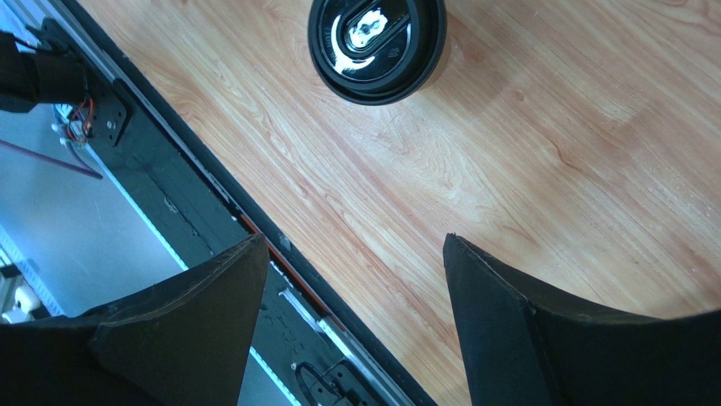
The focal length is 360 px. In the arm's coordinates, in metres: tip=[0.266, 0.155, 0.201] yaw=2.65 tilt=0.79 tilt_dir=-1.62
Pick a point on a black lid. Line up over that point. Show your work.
Black lid: at (376, 38)
Spot straight below the gripper: (443, 184)
Gap right in the picture ≈ -0.020 m
Gap up in the picture ≈ 0.099 m
Picture right, in the arm's axes = (cos(yaw), sin(yaw)) = (cos(2.65), sin(2.65)) = (-0.882, 0.472)
Picture up, in the arm's axes = (-sin(yaw), cos(yaw)) = (-0.472, -0.882)
Move = gap right × picture right + gap up × picture up = -0.020 × (-0.882, 0.472) + 0.099 × (-0.472, -0.882) = (-0.029, -0.097) m
Goal = tip + move = (0.266, 0.155) + (-0.029, -0.097) = (0.237, 0.058) m
Length of the move = √((-0.029)² + (-0.097)²) = 0.101 m
Already lined up (within 0.02 m)? 0.101 ≥ 0.02, so no
